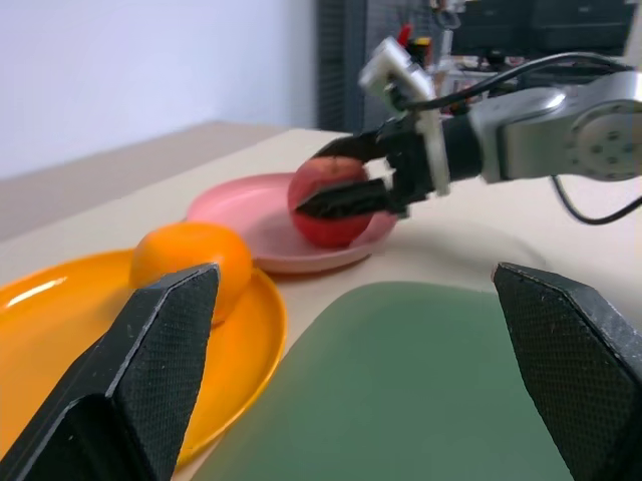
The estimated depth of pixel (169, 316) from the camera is 7.3cm.
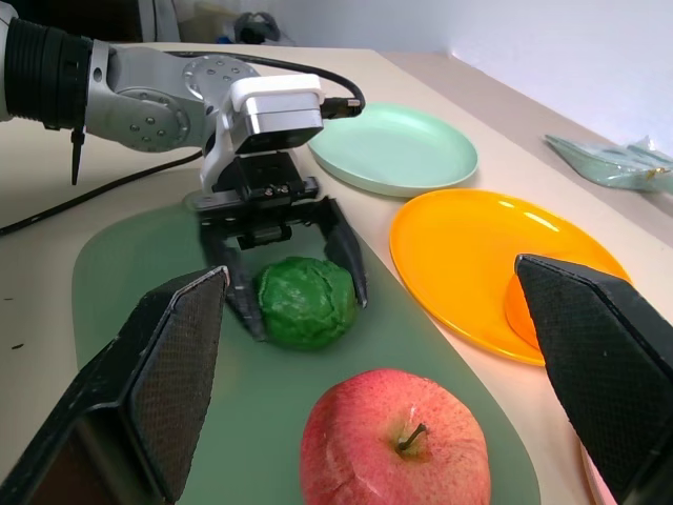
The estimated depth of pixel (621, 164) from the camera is 49.9cm.
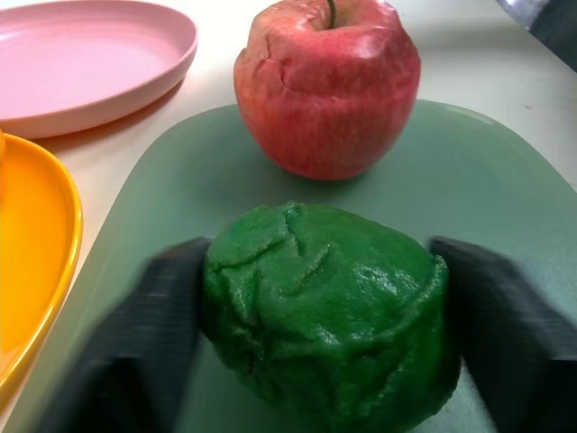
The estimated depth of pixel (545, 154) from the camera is 18.5cm.
